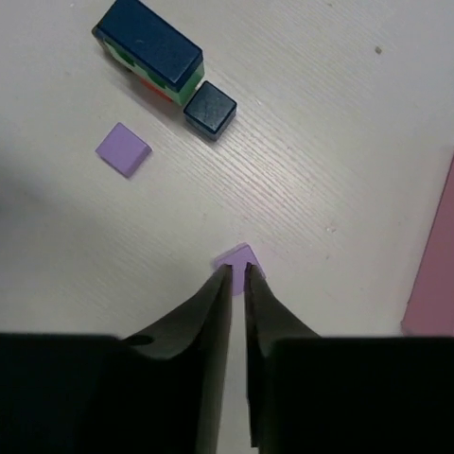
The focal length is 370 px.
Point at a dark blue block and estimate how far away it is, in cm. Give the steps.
Location: (209, 113)
Edges: (197, 128), (224, 92)
Size in the image = √((224 − 197)² + (128 − 92)²) = 45 px
True size ≈ 3.3 cm
Distance from the camera = focal length × true size / size in the image = 370 × 3.3 / 45 = 27.1 cm
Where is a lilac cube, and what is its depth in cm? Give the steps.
Location: (123, 150)
Edges: (107, 137), (140, 164)
Size in the image = √((140 − 107)² + (164 − 137)²) = 43 px
True size ≈ 3.2 cm
Distance from the camera = focal length × true size / size in the image = 370 × 3.2 / 43 = 27.5 cm
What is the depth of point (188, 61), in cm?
22.9
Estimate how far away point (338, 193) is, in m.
0.314
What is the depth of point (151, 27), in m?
0.226
